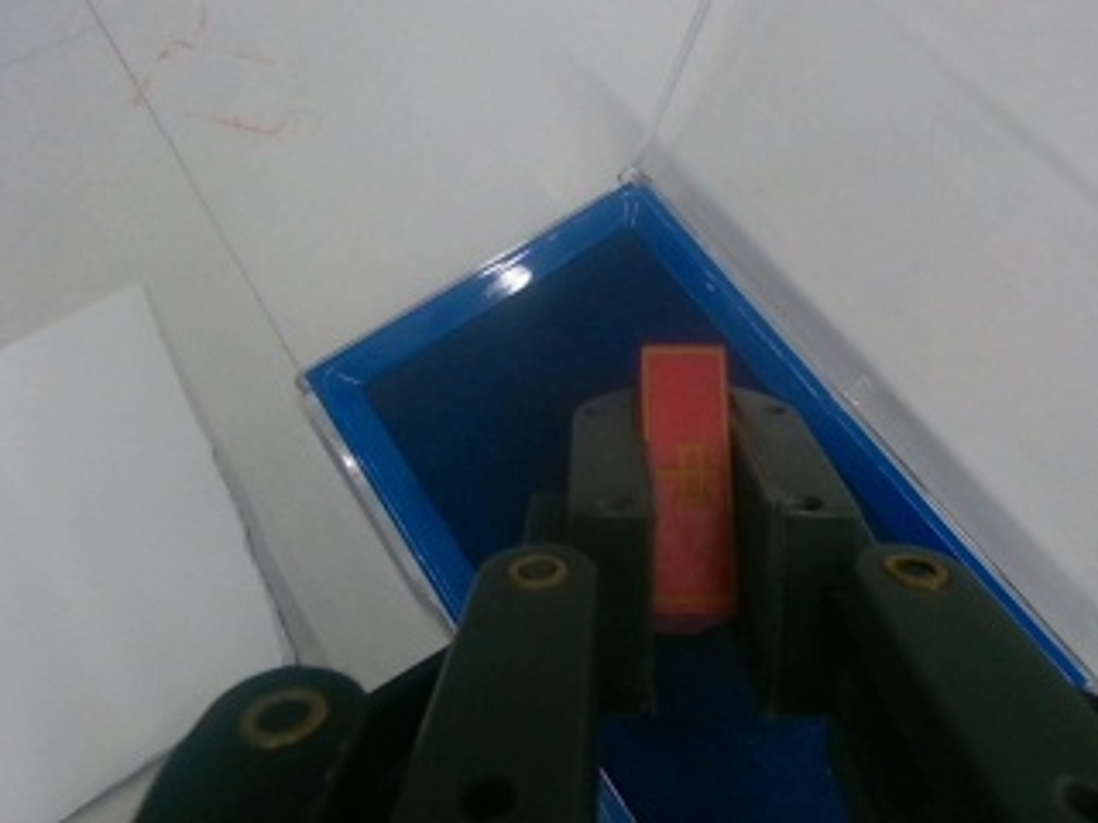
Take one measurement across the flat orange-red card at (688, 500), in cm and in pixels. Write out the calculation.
True size: about 3.7 cm
Edge pixels: (681, 343), (695, 630)
Size in the image = sqrt((695 - 681)^2 + (630 - 343)^2) = 287 px
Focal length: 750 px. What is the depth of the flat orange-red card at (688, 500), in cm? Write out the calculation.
Distance from the camera = focal length * true size / size in the image = 750 * 3.7 / 287 = 9.7 cm
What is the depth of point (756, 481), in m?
0.082
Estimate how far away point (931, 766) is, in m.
0.053
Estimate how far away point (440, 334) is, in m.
0.151
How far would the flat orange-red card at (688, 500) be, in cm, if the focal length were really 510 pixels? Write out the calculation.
Distance from the camera = focal length * true size / size in the image = 510 * 3.7 / 287 = 6.6 cm
